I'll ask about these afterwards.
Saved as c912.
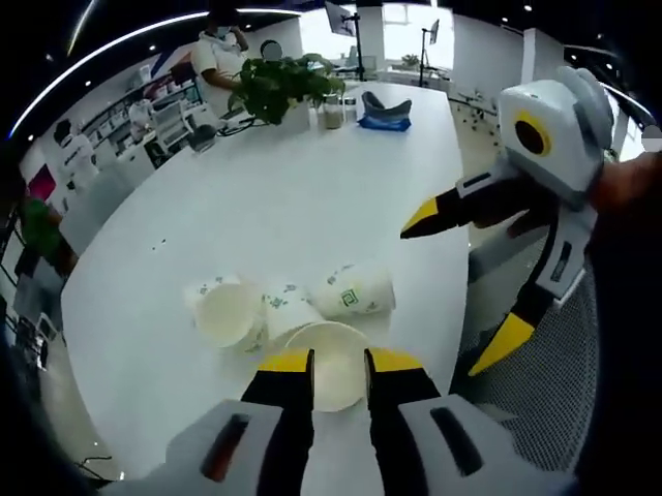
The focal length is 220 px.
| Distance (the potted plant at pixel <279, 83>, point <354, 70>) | 1561 mm |
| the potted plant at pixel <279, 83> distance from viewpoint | 502 mm |
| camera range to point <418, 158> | 509 mm |
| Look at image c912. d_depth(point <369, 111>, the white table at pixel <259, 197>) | 174 mm |
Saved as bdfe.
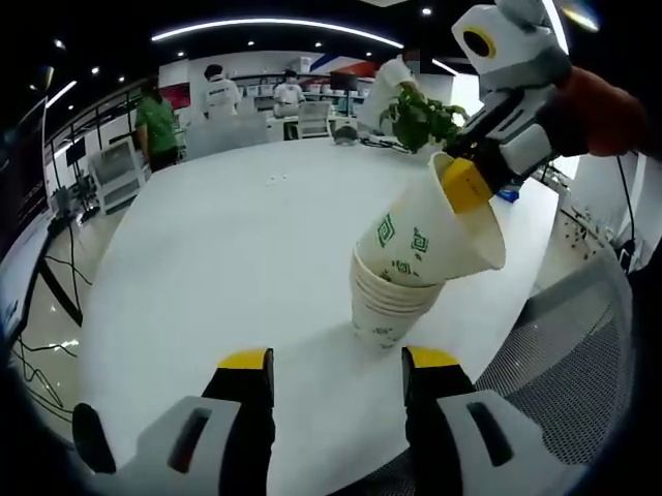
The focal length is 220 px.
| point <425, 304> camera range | 141 mm |
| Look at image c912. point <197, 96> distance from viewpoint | 2498 mm |
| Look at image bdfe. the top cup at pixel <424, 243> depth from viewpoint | 106 mm |
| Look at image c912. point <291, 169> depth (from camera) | 510 mm |
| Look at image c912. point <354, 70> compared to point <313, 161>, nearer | Point <313, 161> |
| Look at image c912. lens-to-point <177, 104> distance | 1696 mm |
